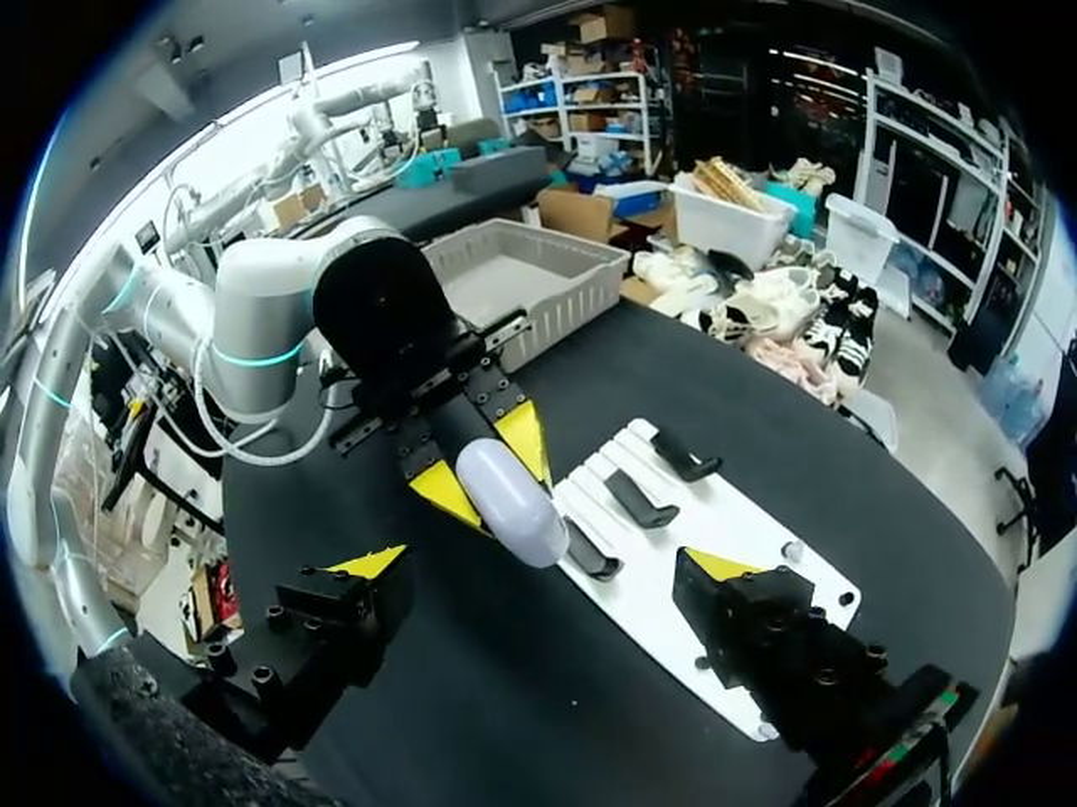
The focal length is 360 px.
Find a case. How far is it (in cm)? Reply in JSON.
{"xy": [509, 498], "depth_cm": 11.6}
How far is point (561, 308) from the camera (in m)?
0.43
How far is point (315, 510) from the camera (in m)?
0.35
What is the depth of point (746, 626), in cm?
6.1
